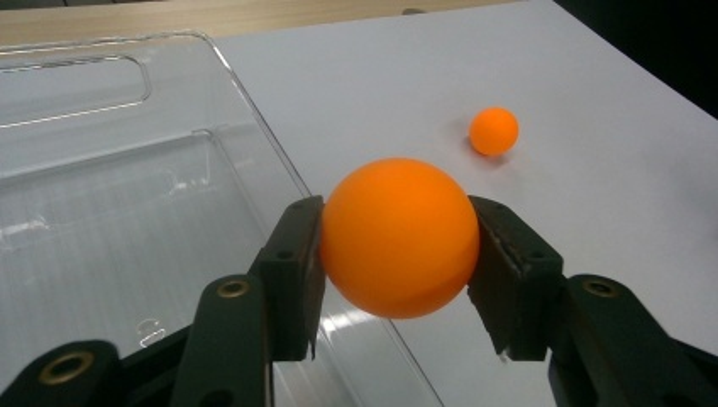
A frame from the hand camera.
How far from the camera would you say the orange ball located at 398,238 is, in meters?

0.072 meters

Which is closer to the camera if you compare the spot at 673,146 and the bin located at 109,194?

the bin located at 109,194

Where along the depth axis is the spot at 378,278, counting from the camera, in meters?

0.078 meters

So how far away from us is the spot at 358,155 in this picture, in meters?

0.288 meters

